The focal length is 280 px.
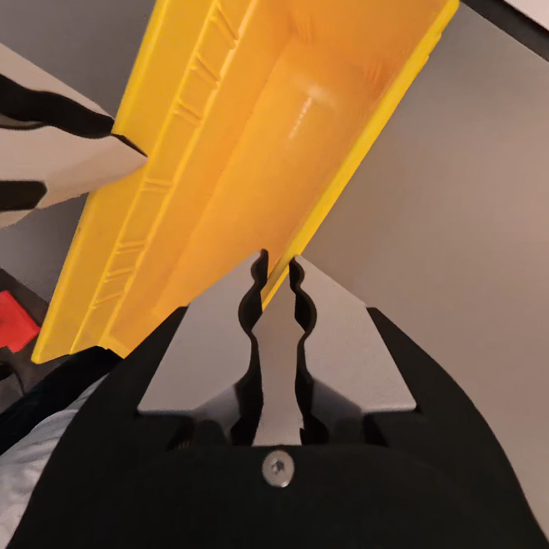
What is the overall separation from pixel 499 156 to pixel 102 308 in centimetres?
35.7

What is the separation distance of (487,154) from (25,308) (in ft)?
6.94

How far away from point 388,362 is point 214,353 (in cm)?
4.8

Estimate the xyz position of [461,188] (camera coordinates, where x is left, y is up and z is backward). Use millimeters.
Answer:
(-181, 83, -261)

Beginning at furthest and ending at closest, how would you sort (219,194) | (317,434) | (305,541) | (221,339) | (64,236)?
(64,236) > (317,434) > (219,194) > (221,339) > (305,541)

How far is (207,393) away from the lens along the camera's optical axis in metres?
0.07

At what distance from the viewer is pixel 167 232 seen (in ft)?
0.71

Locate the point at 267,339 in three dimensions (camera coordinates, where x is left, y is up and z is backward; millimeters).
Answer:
(8, -88, -373)

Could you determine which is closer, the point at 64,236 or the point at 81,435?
the point at 81,435

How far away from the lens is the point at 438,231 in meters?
0.28

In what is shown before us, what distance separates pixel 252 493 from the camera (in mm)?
47

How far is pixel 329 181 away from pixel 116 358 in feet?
2.59

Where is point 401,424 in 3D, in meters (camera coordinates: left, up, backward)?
(-0.028, -0.033, -0.060)

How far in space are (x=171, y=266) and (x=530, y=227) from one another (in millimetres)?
337

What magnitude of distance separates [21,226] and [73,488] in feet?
1.72

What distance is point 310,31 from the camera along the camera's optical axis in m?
0.18

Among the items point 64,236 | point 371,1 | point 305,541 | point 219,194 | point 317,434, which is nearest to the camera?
point 305,541

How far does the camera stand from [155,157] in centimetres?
16.3

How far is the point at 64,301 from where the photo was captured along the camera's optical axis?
17.2 centimetres

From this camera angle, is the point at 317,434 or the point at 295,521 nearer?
the point at 295,521

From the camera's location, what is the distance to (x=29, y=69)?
4.18 inches

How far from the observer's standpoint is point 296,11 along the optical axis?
0.572ft
